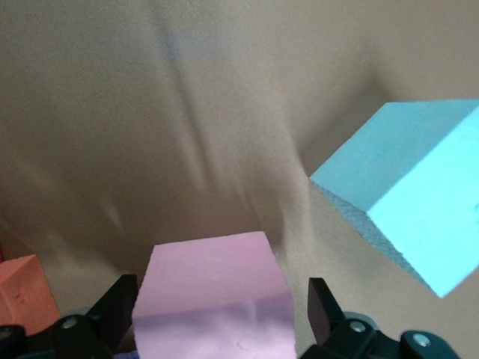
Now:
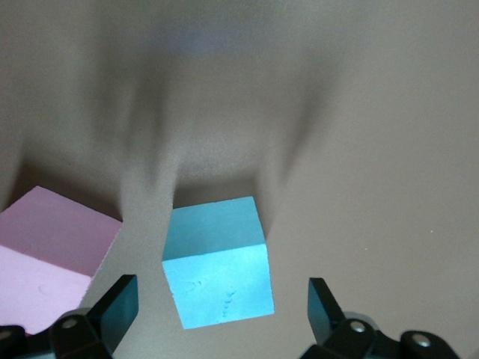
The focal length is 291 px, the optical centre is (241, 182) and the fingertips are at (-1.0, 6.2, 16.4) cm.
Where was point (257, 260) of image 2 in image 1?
out of view
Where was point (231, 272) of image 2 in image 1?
[462, 172]
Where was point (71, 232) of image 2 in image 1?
[225, 264]
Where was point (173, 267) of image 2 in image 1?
[384, 213]
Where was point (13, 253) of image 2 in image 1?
[187, 314]
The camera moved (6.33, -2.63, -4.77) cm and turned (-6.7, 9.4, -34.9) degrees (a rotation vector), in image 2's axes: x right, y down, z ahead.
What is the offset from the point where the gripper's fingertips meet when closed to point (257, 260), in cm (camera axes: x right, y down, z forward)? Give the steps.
Same point in image 1: out of view, so can't triangulate
Estimated depth ≈ 16.9 cm
Right of the camera = (x − centre x) × depth / focal length = (257 − 241) × 16.9 / 291 = 0.9 cm
Down from the camera = (y − centre y) × depth / focal length = (260 − 182) × 16.9 / 291 = 4.5 cm
Offset = (right, down, depth) − fingertips = (0.9, 4.5, 16.9) − (-1.0, 6.2, 16.4) = (1.9, -1.7, 0.5) cm
If I closed now, would that point be between the fingertips? maybe
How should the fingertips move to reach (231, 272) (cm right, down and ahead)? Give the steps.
Same point in image 1: (462, 172)
Lens distortion: small
Without the rotation = (462, 172) rotated by (6.7, -9.4, 34.9) degrees = (375, 244)
Shift in x = 375 − 231 = 144 px
Pixels from centre = 375 − 241 = 134 px
Depth = (focal length × move right − pixels from centre × move ahead) / shift = (291 × 6.33 − 134 × (-4.77)) / 144 = (1842.03 − (-639.18)) / 144 = 2481.21 / 144 = 17.2 cm
Right of the camera = (x − centre x) × depth / focal length = (231 − 241) × 17.2 / 291 = -0.6 cm
Down from the camera = (y − centre y) × depth / focal length = (272 − 182) × 17.2 / 291 = 5.3 cm
Offset = (right, down, depth) − fingertips = (-0.6, 5.3, 17.2) − (-1.0, 6.2, 16.4) = (0.4, -0.9, 0.8) cm
If I closed now, would that point be between the fingertips? maybe
